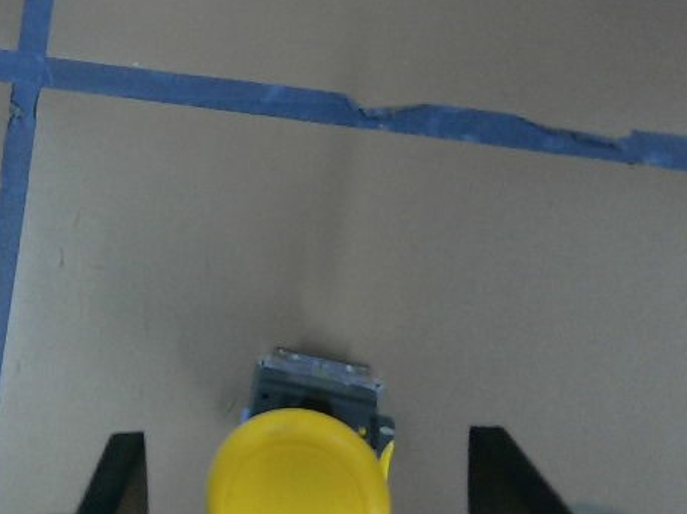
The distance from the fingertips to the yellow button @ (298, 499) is 0.014 m.
